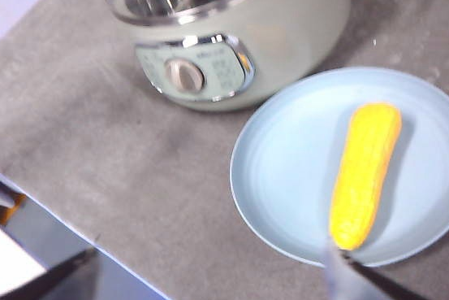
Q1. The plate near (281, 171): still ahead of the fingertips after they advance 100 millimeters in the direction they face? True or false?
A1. true

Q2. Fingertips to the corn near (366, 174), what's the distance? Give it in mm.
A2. 196 millimeters

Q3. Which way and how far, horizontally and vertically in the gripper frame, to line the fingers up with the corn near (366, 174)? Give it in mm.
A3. right: 119 millimeters, down: 23 millimeters

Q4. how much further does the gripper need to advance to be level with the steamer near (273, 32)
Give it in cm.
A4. 23.6 centimeters

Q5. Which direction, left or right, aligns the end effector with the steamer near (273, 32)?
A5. right

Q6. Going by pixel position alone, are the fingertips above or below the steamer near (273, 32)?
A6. below

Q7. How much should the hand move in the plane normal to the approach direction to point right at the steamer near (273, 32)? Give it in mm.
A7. right: 53 millimeters, up: 80 millimeters

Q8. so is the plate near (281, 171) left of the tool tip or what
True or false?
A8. false

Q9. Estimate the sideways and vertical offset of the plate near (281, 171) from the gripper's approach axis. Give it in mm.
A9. right: 66 millimeters, down: 44 millimeters

